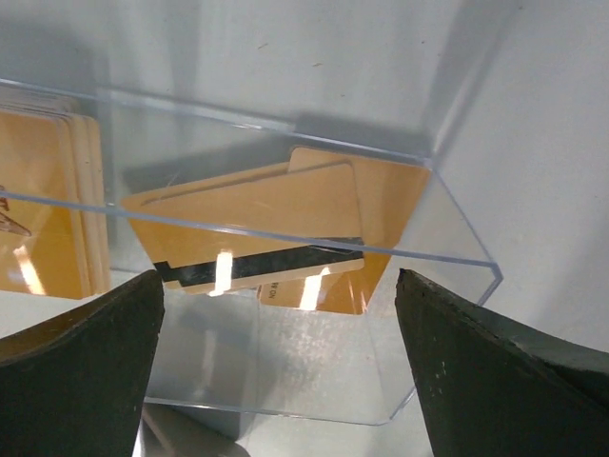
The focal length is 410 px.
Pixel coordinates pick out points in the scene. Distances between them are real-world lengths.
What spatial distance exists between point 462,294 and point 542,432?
0.152 m

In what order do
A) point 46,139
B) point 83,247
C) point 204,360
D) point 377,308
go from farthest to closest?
1. point 204,360
2. point 377,308
3. point 83,247
4. point 46,139

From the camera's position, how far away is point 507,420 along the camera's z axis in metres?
0.079

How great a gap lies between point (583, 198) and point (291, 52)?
0.139 metres

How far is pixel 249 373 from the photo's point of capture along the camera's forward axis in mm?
251

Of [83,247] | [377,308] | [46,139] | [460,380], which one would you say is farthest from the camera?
[377,308]

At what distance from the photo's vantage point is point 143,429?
0.226 metres

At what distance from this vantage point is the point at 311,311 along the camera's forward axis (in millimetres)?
218

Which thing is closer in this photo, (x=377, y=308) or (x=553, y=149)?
(x=553, y=149)

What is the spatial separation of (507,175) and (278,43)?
10.6cm

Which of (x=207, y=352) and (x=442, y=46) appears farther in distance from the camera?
(x=207, y=352)

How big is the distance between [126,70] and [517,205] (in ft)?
0.540

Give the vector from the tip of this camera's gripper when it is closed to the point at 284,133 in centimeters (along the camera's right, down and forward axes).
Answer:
(0.2, -5.3, 0.4)

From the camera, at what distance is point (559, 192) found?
0.585ft

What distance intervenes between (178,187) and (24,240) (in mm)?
63

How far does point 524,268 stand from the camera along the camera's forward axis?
0.205 metres

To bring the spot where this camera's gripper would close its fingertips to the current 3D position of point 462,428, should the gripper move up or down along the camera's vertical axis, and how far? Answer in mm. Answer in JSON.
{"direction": "down", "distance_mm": 29}

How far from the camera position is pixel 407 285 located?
0.452ft

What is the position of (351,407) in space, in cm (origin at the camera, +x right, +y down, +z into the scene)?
(3.2, 12.4, 28.3)

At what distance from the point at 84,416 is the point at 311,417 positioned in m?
0.231

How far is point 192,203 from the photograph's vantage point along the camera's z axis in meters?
0.162

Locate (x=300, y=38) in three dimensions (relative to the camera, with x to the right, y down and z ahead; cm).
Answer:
(-0.2, -6.2, 13.3)

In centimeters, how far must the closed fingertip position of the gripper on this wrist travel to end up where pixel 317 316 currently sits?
7.9

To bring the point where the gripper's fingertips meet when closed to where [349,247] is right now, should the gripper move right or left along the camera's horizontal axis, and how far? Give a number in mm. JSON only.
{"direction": "right", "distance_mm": 29}

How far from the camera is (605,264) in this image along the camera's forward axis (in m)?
0.207

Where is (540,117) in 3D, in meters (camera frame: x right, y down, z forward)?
(0.087, -0.041, 0.156)

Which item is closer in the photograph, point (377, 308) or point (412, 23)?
point (412, 23)
